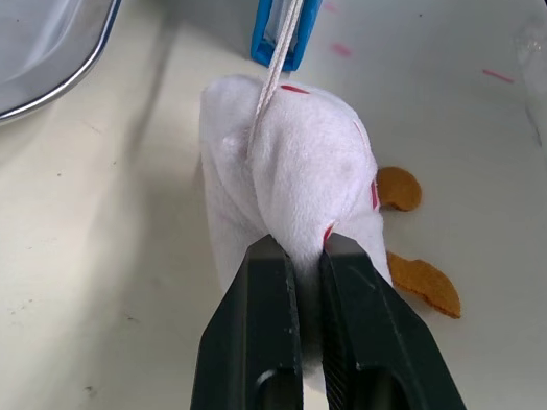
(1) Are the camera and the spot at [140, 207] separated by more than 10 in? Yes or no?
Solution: No.
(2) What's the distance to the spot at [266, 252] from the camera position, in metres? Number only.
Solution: 0.079
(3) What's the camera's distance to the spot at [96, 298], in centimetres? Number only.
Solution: 10.8
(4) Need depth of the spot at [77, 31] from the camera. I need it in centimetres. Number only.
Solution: 13.1
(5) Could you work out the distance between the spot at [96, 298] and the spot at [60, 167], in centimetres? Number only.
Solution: 4.4
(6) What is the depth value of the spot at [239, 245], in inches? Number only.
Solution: 3.9
